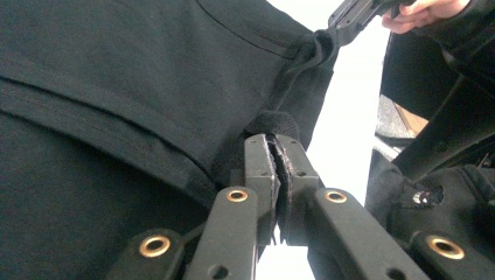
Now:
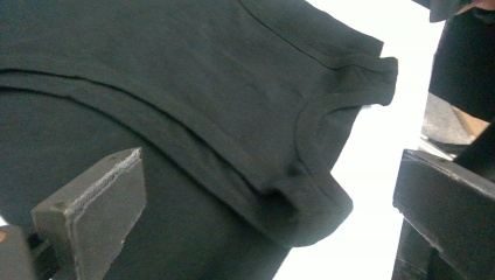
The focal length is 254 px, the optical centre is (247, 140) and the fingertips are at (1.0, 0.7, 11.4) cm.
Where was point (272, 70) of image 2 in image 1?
[229, 66]
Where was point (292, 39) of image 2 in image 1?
[248, 33]
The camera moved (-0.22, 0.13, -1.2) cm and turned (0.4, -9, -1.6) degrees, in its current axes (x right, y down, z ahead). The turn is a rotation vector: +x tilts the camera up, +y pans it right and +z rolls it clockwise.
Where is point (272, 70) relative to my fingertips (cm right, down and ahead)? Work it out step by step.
Same point in image 1: (229, 66)
Lens distortion: small
Without the rotation = (229, 66) rotated by (-0.4, 9, 1.6) degrees = (271, 68)
Shift in y = 68 - 70 = -2 px, too small to triangulate
Depth ≈ 23.8 cm
Right of the camera = (x - centre x) * depth / focal length = (272 - 247) * 23.8 / 254 = 2.3 cm
Down from the camera = (y - centre y) * depth / focal length = (70 - 140) * 23.8 / 254 = -6.6 cm
Offset = (right, down, depth) - fingertips = (2.3, -6.6, 23.8) - (1.0, 0.7, 11.4) = (1.3, -7.3, 12.4) cm
Between the fingers? no
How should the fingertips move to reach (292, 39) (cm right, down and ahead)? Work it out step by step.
Same point in image 1: (248, 33)
Lens distortion: small
Without the rotation = (248, 33) rotated by (-0.4, 9, 1.6) degrees = (291, 34)
Shift in y = 34 - 39 = -5 px, too small to triangulate
Depth ≈ 27.5 cm
Right of the camera = (x - centre x) * depth / focal length = (292 - 247) * 27.5 / 254 = 4.9 cm
Down from the camera = (y - centre y) * depth / focal length = (39 - 140) * 27.5 / 254 = -10.9 cm
Offset = (right, down, depth) - fingertips = (4.9, -10.9, 27.5) - (1.0, 0.7, 11.4) = (3.9, -11.6, 16.1) cm
Between the fingers? no
